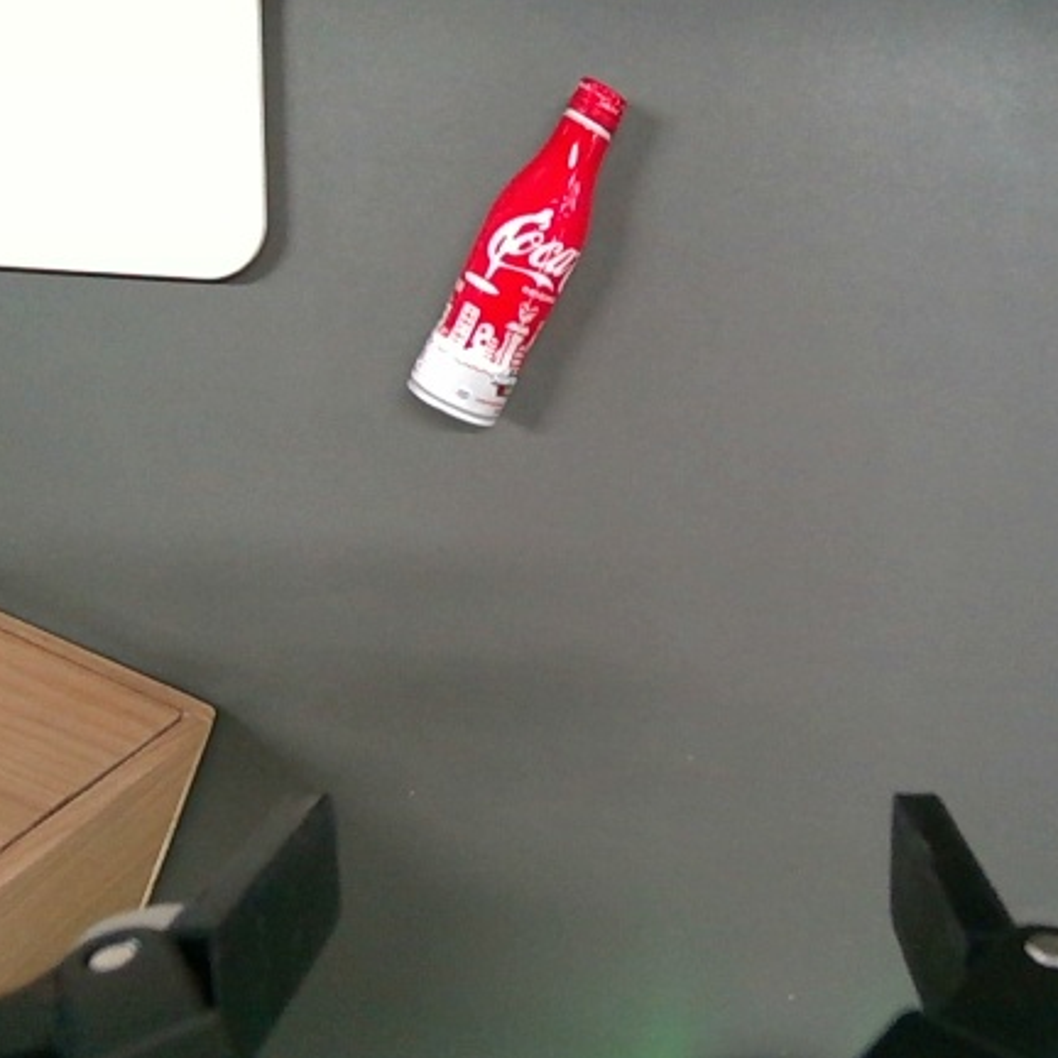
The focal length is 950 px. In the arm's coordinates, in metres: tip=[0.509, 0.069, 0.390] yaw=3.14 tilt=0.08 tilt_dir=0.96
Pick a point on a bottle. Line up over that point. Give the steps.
Bottle: pixel (530, 243)
Spot straight below the gripper: (680, 446)
Offset right in the image ≈ -0.074 m
Offset up in the image ≈ 0.114 m
Image right, in the arm's axes = (cos(yaw), sin(yaw)) = (cos(3.14), sin(3.14)) = (-1.000, 0.002)
Image up, in the arm's axes = (-sin(yaw), cos(yaw)) = (-0.002, -1.000)
Move = offset right · image right + offset up · image up = -0.074 · (-1.000, 0.002) + 0.114 · (-0.002, -1.000) = (0.074, -0.114) m
Goal = tip + move = (0.509, 0.069) + (0.074, -0.114) = (0.583, -0.045) m
Length of the move = √(0.074² + (-0.114)²) = 0.136 m
Lined up before moving (within 0.02 m)? 0.136 ≥ 0.02, so no
